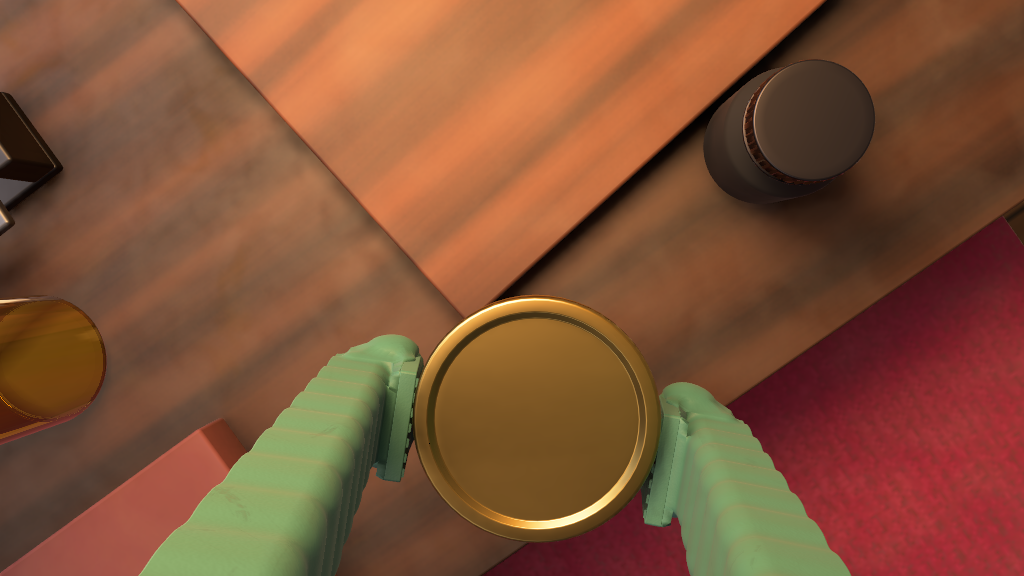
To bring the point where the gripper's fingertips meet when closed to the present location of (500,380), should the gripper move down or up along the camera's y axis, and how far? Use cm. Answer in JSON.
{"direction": "up", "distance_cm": 2.1}

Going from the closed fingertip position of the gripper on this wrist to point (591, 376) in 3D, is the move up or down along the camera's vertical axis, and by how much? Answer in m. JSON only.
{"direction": "up", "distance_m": 0.023}

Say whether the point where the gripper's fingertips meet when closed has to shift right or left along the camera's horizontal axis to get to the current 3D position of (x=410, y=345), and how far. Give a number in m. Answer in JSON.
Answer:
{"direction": "left", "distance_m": 0.045}

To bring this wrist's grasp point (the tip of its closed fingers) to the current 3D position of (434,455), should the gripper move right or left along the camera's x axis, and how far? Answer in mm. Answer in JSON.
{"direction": "left", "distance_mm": 33}

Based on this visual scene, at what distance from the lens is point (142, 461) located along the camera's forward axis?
1.416ft

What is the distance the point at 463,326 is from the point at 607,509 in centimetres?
7.5

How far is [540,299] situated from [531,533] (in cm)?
7.6

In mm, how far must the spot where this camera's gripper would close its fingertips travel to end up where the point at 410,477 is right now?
149

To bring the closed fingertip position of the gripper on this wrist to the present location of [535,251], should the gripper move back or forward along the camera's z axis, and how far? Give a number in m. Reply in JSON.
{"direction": "forward", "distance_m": 0.098}

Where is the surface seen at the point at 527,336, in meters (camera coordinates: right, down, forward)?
(0.005, 0.016, 0.258)

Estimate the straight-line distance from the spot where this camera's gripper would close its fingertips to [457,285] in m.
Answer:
0.118

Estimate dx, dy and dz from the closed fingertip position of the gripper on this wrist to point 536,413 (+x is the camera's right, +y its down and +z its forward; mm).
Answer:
(0, -11, -40)

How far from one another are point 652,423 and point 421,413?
0.243 ft

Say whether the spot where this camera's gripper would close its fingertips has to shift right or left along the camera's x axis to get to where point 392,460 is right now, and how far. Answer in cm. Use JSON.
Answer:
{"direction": "left", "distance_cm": 4.7}

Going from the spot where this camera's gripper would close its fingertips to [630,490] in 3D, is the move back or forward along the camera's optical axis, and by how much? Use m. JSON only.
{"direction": "back", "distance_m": 0.041}

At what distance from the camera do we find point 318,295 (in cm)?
42.3

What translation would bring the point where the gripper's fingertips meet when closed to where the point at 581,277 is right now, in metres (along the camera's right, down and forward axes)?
(0.029, -0.057, 0.117)

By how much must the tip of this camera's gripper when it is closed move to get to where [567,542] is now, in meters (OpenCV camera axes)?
(0.031, 0.125, 0.256)

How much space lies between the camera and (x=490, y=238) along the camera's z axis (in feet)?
1.302

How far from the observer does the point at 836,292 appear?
410mm
